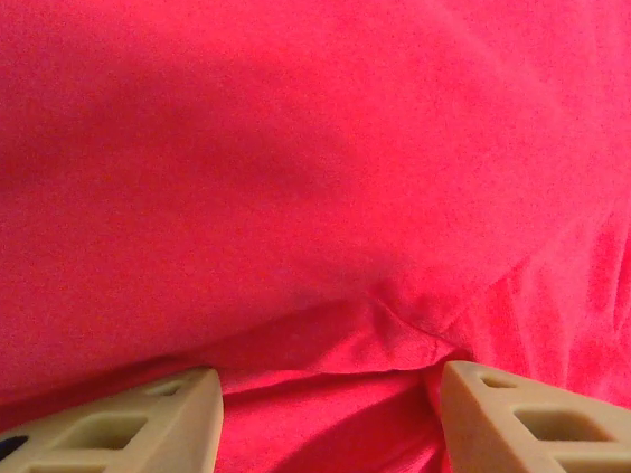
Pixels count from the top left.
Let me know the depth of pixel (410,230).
Depth: 9.1 cm.
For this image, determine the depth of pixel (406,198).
I'd estimate 8.9 cm.
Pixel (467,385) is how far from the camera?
I'd say 7.9 cm.
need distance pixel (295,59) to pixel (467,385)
That's roughly 6.5 cm.
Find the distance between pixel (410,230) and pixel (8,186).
My estimate is 7.1 cm.
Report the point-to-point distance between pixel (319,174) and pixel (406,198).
~2.1 cm
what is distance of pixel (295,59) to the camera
Roughly 7.1 cm from the viewpoint.
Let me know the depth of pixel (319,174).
That's 7.8 cm.
